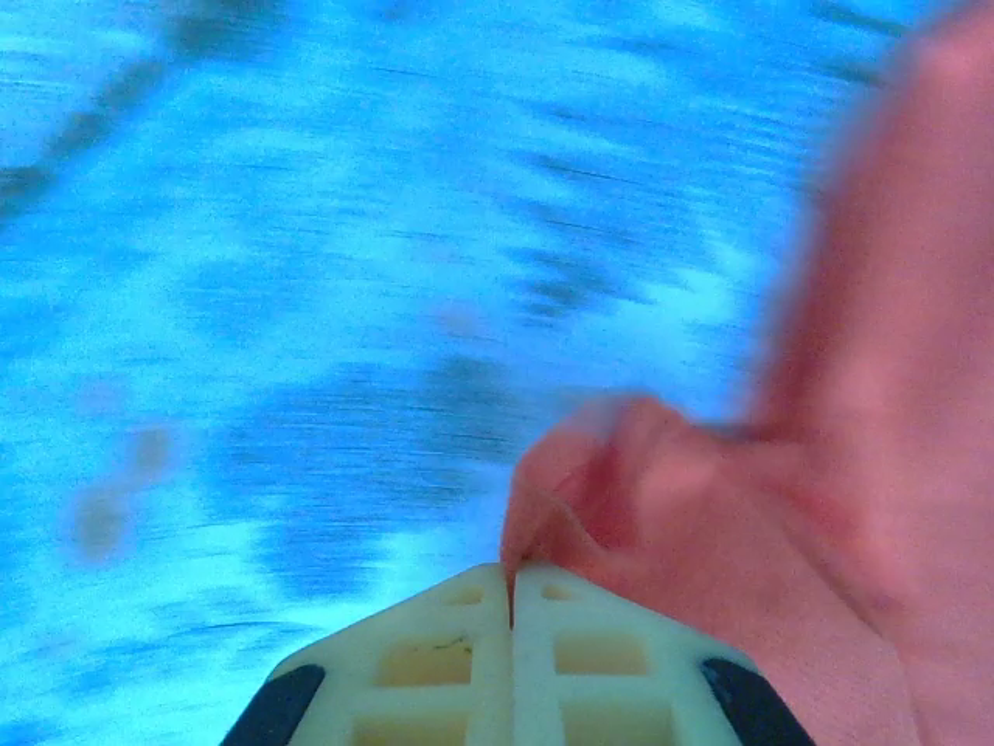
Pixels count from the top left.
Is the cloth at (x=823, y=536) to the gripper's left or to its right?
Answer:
right
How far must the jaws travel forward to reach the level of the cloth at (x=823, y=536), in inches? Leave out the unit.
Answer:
3.1
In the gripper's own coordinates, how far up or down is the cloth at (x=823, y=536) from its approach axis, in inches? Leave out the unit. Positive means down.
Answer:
2.2
